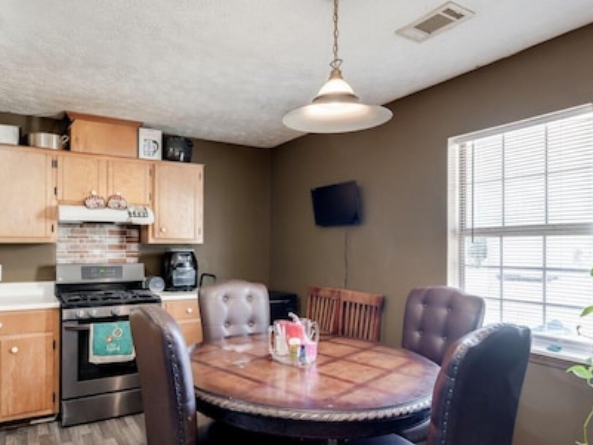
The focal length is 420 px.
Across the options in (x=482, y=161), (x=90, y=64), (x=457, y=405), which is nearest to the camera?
(x=457, y=405)

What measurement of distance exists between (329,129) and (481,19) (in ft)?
3.09

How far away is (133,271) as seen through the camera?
3774 millimetres

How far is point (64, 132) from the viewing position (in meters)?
3.53

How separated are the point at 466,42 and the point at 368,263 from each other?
1.73m

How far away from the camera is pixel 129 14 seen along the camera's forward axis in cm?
200

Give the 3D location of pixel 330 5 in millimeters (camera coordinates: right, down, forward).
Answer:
(139, -1014, 2053)

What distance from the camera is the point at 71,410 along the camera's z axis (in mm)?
2847

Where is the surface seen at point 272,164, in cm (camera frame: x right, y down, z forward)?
(-31, -66, 492)

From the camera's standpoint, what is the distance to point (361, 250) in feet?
12.0

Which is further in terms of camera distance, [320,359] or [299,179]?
[299,179]

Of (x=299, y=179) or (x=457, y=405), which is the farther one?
(x=299, y=179)

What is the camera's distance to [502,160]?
2855 millimetres

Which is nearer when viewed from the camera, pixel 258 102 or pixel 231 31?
pixel 231 31

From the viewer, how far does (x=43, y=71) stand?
2547 mm

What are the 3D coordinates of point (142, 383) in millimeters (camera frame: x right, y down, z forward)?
(-663, 692, 1674)

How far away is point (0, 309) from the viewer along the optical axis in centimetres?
268

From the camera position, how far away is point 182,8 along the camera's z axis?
1.98 meters

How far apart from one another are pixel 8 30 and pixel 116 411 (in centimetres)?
269

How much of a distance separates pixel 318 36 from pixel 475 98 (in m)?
1.19

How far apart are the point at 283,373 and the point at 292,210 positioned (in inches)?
113

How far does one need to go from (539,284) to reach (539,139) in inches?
33.1

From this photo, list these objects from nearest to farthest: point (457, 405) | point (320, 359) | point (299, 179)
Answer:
point (457, 405), point (320, 359), point (299, 179)
